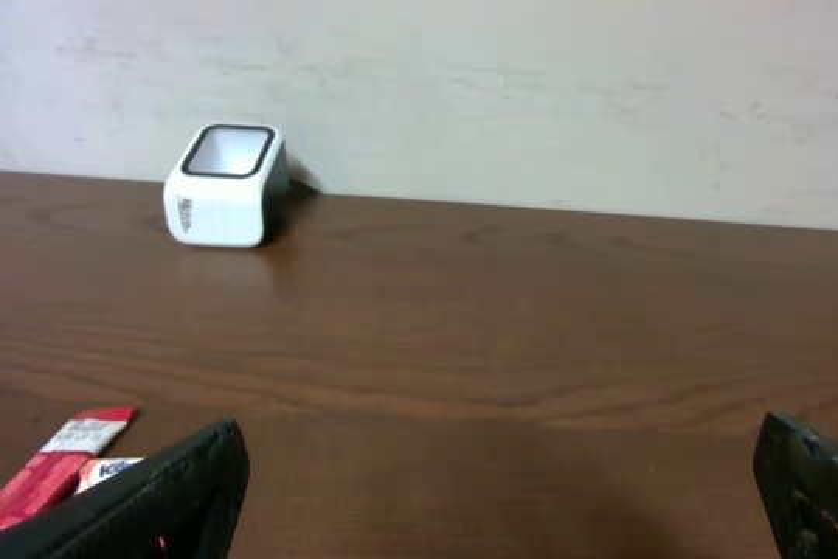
What is the remaining forward travel for the fingers to reach the red packet, in m?
0.110
Left or right: which way must the jaws travel to line up with the red packet?
left
The red packet relative to the end effector axis, up/down, as seen from the wrist camera, in m?
down by 0.125
